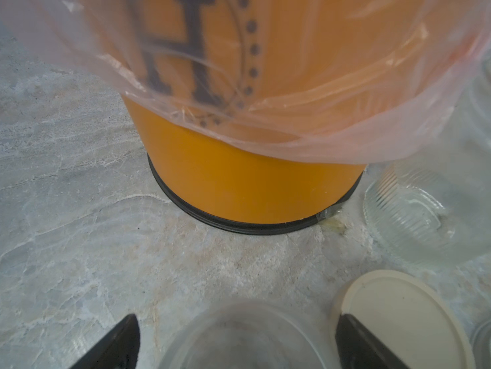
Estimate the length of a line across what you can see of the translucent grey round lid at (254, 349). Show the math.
Real size ≈ 11.1 cm
Endpoints: (167, 349), (330, 349)
Apparent size = 330 - 167 = 163 px
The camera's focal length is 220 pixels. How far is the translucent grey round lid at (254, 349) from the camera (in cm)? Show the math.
Depth = focal length * real size / apparent size = 220 * 11.1 / 163 = 15.0 cm
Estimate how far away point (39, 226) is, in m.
0.197
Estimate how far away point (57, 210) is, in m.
0.205
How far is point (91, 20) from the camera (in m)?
0.083
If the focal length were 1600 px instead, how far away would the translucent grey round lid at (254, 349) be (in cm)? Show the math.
Depth = focal length * real size / apparent size = 1600 * 11.1 / 163 = 109.0 cm
